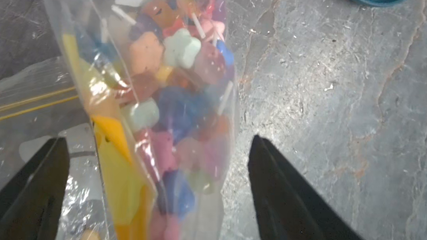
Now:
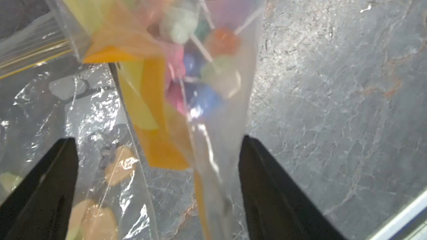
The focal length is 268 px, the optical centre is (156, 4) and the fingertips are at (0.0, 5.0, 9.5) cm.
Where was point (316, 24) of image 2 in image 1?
[289, 99]
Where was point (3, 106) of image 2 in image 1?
out of view
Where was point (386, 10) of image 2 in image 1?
[345, 90]
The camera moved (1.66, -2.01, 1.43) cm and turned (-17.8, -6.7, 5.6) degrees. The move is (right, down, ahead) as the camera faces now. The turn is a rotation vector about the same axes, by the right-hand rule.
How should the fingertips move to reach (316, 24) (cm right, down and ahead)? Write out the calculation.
Match in image 1: (289, 99)
Lens distortion: small, but non-square pixels can throw off triangulation
Depth by eye ≈ 18.6 cm
Right of the camera = (x - centre x) * depth / focal length = (316 - 156) * 18.6 / 268 = 11.1 cm
Down from the camera = (y - centre y) * depth / focal length = (24 - 4) * 18.6 / 268 = 1.4 cm
Offset = (right, down, depth) - fingertips = (11.1, 1.4, 18.6) - (0.0, 5.0, 9.5) = (11.1, -3.6, 9.1) cm
Would closing now pinch that exact spot? no
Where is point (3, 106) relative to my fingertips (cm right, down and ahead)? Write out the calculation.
Match in image 1: out of view, so can't triangulate
Depth by eye ≈ 22.1 cm
Right of the camera ≈ -12.7 cm
Down from the camera ≈ 8.0 cm
Offset = (right, down, depth) - fingertips = (-12.7, 8.0, 22.1) - (0.0, 5.0, 9.5) = (-12.7, 3.0, 12.6) cm
Would closing now pinch that exact spot? no
